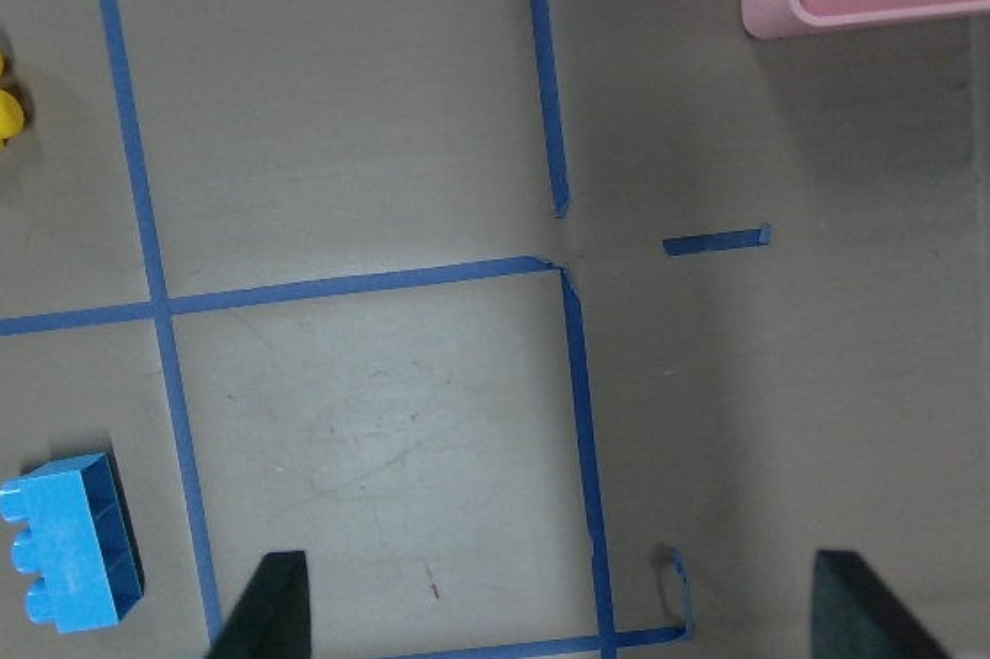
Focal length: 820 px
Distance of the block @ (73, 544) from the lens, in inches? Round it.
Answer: ~18 inches
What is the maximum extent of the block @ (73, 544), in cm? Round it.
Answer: ~10 centimeters
